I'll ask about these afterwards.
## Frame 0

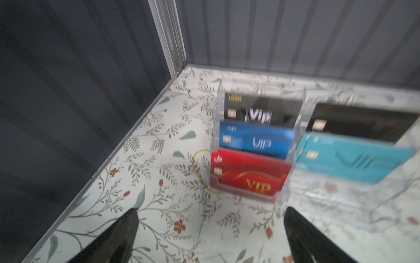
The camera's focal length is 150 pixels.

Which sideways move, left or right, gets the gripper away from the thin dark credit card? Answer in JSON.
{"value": "left"}
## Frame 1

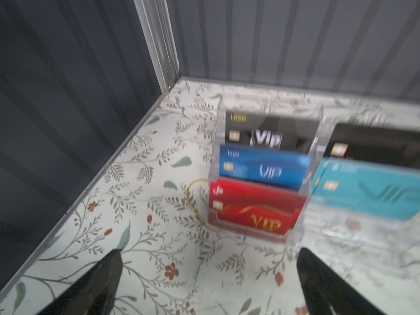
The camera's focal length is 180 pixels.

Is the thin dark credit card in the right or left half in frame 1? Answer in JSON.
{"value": "right"}
